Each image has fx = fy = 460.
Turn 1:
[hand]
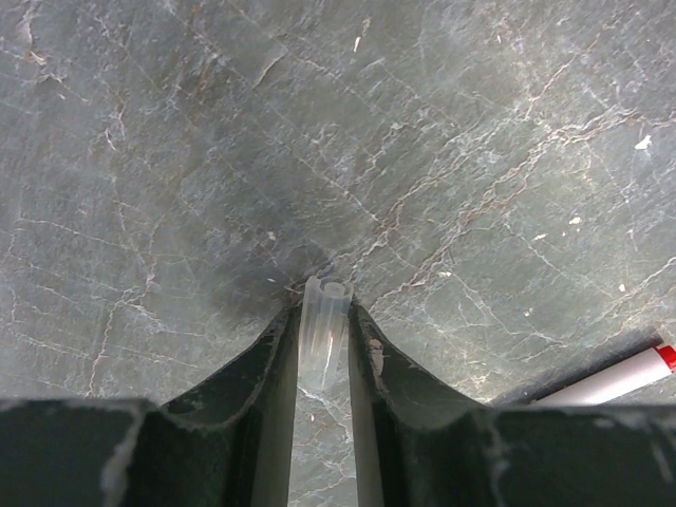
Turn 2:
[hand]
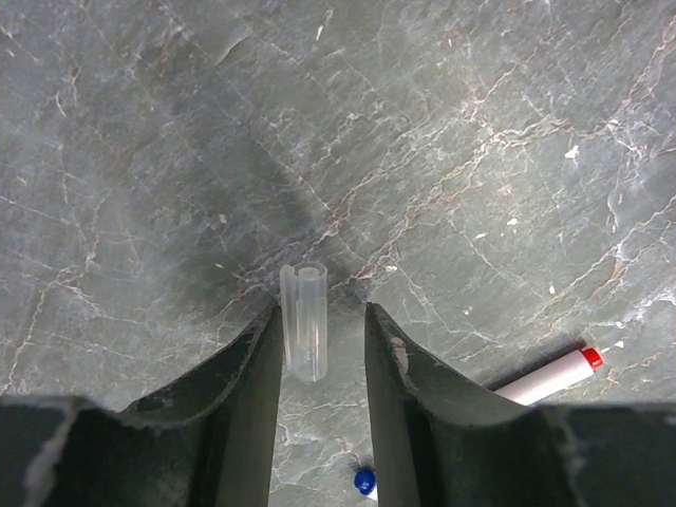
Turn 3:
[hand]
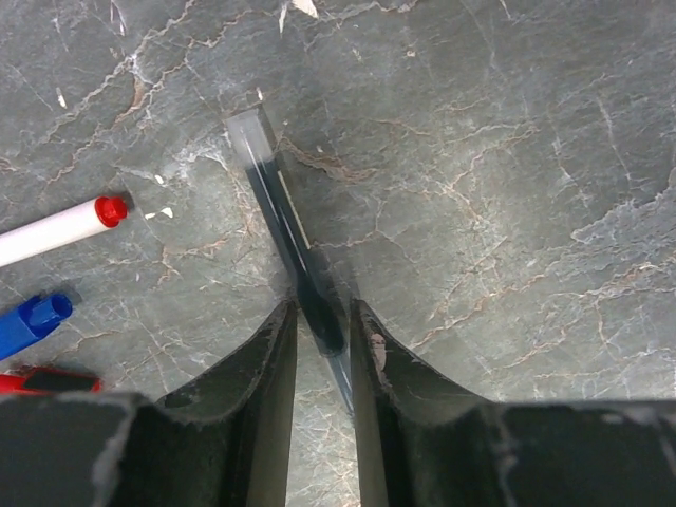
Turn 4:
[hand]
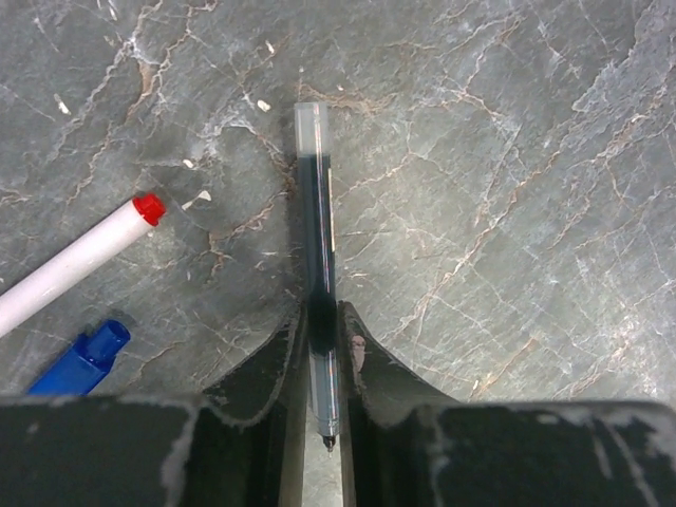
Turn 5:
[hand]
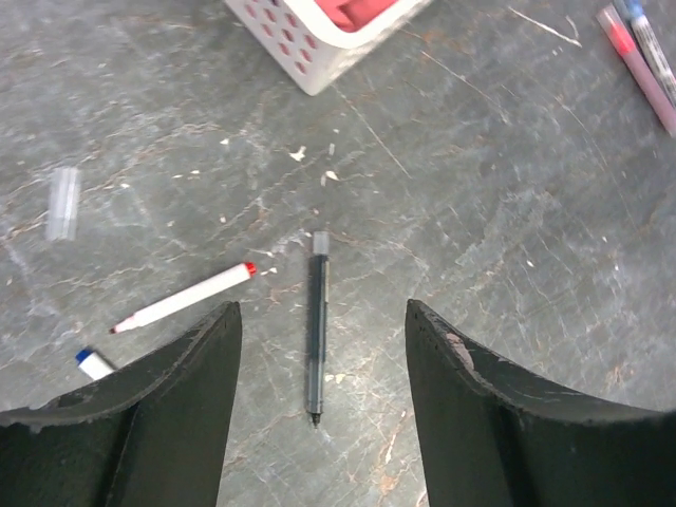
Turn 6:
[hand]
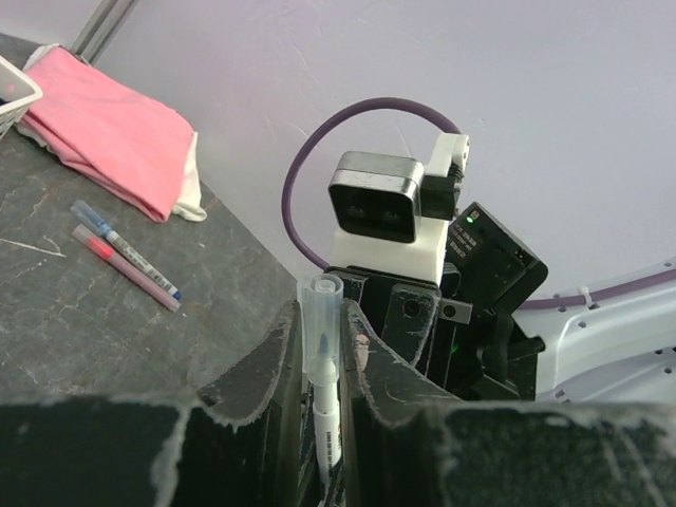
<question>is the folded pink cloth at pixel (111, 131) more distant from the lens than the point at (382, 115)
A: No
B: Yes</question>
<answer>A</answer>
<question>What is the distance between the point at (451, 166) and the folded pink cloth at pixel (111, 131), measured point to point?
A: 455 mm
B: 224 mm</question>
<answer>A</answer>
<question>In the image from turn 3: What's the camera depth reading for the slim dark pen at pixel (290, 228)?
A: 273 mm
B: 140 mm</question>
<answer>B</answer>
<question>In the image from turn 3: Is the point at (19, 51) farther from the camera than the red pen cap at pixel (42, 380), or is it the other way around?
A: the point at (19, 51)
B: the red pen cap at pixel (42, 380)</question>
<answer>B</answer>
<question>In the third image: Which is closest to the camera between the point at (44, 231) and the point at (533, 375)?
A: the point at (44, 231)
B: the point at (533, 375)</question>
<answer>A</answer>
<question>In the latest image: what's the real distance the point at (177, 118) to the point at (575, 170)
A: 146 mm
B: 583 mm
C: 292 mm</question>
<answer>B</answer>
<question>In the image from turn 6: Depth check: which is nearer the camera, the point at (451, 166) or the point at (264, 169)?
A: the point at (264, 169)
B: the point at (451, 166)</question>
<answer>B</answer>
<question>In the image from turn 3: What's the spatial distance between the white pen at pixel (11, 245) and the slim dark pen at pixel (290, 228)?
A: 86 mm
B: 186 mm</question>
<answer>A</answer>
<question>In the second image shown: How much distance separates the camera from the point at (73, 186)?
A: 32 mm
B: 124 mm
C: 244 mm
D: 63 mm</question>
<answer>B</answer>
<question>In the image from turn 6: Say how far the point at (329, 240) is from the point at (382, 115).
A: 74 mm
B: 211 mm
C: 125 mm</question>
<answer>B</answer>
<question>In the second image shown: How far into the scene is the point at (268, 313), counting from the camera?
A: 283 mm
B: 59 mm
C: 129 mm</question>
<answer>C</answer>
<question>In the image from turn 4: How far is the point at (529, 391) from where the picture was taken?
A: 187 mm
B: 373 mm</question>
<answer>A</answer>
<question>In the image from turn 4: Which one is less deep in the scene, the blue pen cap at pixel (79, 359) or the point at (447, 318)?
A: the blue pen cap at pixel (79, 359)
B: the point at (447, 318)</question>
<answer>A</answer>
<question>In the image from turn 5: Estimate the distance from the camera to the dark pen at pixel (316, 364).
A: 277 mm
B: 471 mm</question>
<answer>A</answer>
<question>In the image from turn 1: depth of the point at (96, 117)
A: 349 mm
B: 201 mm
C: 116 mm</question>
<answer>C</answer>
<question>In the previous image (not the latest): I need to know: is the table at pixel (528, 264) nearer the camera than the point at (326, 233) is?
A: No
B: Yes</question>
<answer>A</answer>
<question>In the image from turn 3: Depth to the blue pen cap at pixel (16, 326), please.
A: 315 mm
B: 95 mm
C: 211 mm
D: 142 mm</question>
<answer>D</answer>
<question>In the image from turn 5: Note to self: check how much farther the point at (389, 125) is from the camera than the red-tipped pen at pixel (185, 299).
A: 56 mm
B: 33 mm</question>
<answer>A</answer>
